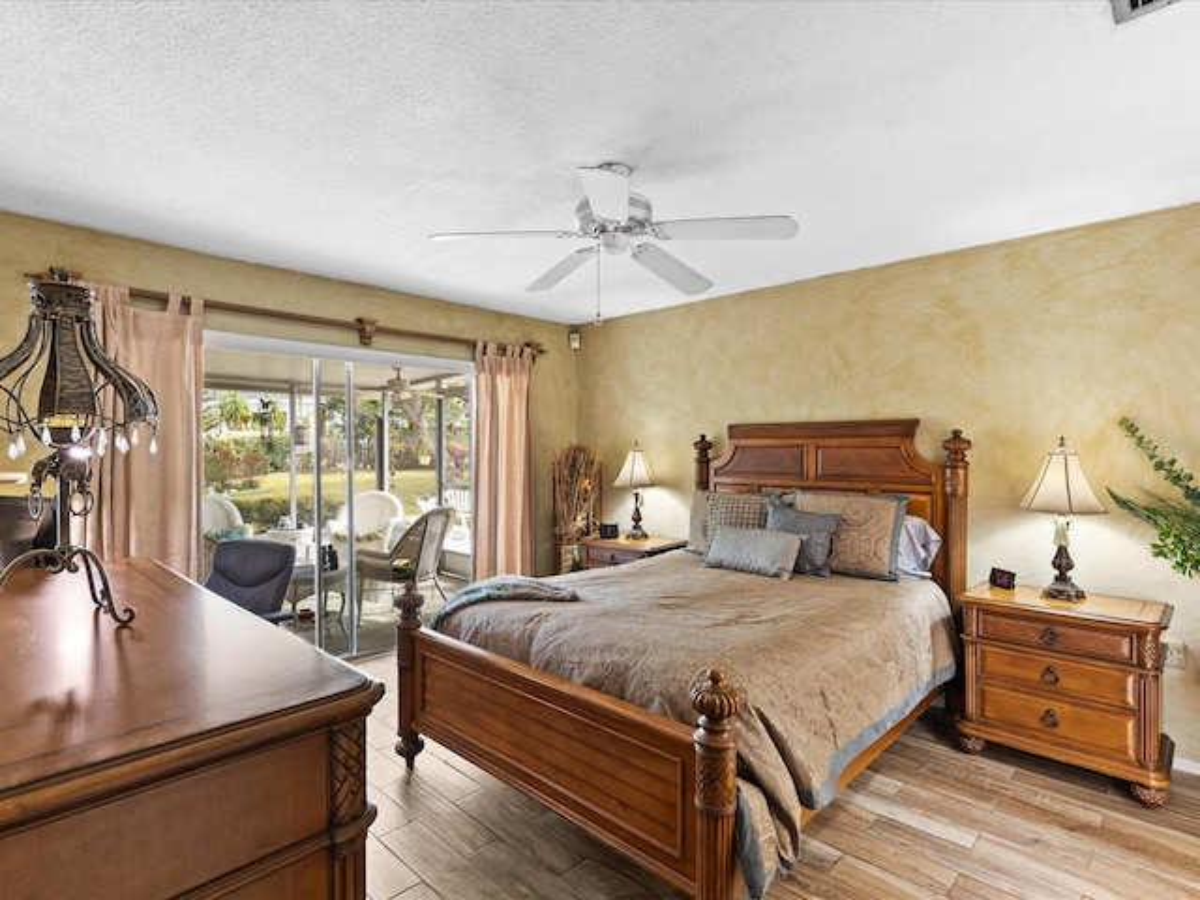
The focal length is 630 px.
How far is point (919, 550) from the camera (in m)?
3.488
